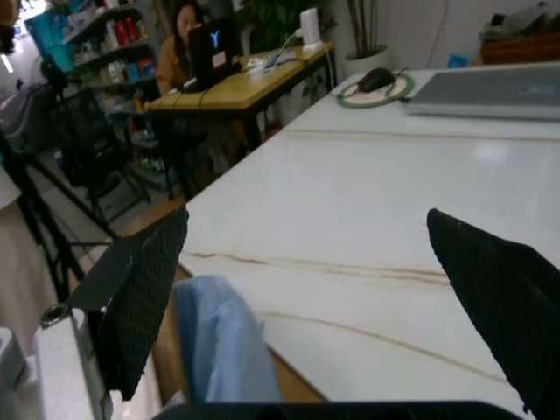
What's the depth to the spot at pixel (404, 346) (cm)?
Approx. 29.1 centimeters.

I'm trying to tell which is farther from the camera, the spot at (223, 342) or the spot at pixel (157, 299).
The spot at (223, 342).

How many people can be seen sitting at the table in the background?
One

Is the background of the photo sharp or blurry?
Somewhat blurry

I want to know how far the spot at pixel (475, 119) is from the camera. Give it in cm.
Approx. 55.0 centimeters.

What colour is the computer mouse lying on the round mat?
Black

